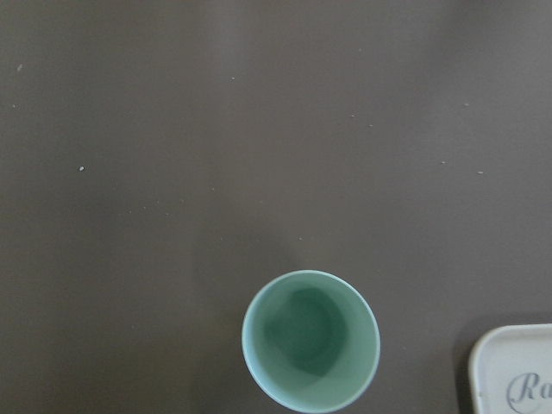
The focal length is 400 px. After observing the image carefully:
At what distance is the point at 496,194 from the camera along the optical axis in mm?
331

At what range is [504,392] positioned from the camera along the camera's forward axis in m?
0.295

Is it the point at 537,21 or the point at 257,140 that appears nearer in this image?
the point at 257,140

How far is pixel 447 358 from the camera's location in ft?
0.989

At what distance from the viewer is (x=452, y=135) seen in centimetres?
34.2

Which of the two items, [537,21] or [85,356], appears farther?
[537,21]

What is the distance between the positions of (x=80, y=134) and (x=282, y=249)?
0.197m

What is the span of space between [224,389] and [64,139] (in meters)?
0.242

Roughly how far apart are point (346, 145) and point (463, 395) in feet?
0.695

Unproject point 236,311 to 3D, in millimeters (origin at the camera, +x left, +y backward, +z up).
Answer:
(30, -308, -79)

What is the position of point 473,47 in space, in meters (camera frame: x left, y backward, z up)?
(-0.178, -0.361, 0.147)

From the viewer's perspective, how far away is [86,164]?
33.3 centimetres

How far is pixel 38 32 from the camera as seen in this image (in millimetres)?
361

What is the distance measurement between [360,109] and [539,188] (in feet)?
0.531

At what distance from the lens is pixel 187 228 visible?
32.2cm

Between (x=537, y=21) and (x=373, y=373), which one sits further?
(x=537, y=21)

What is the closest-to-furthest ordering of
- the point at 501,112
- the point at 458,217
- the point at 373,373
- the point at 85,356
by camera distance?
the point at 373,373 < the point at 85,356 < the point at 458,217 < the point at 501,112

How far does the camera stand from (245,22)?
1.196 feet

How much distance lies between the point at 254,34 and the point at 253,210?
16.3cm

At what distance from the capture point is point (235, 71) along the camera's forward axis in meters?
0.353

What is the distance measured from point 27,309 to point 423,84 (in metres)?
0.373

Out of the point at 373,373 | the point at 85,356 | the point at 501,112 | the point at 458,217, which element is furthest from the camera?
the point at 501,112

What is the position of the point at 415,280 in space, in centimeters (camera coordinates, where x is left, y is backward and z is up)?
(-10.9, -31.4, -5.6)
